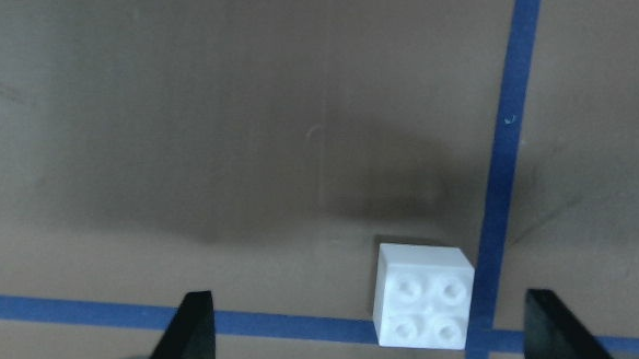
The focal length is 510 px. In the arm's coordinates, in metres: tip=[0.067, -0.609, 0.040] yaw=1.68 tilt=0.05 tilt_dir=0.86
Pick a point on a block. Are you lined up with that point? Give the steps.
Block: pixel (425, 296)
Going straight down, the gripper lands at: (360, 248)
Error right in the image ≈ 0.022 m
Error up in the image ≈ -0.010 m
Image right, in the arm's axes = (cos(yaw), sin(yaw)) = (cos(1.68), sin(1.68)) = (-0.109, 0.994)
Image up, in the arm's axes = (-sin(yaw), cos(yaw)) = (-0.994, -0.109)
Move = error right × image right + error up × image up = 0.022 × (-0.109, 0.994) + (-0.010) × (-0.994, -0.109) = (0.008, 0.023) m
New position = tip + move = (0.067, -0.609) + (0.008, 0.023) = (0.075, -0.586) m
Length of the move = √(0.008² + 0.023²) = 0.024 m
Lined up (within 0.02 m)? 0.024 ≥ 0.02, so no
